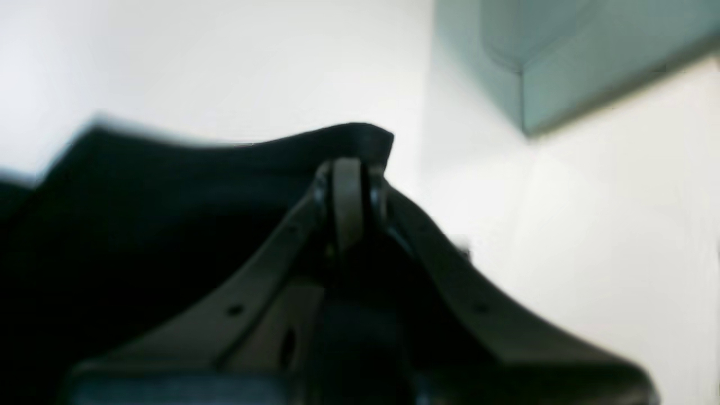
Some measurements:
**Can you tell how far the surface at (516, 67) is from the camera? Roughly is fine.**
370mm

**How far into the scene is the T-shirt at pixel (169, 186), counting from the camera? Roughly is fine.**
186mm

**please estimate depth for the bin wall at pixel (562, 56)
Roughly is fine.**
308mm

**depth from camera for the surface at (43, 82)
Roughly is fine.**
187mm

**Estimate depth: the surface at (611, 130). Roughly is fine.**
423mm

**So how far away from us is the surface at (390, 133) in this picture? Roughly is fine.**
276mm

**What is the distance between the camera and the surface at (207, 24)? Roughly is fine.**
237mm

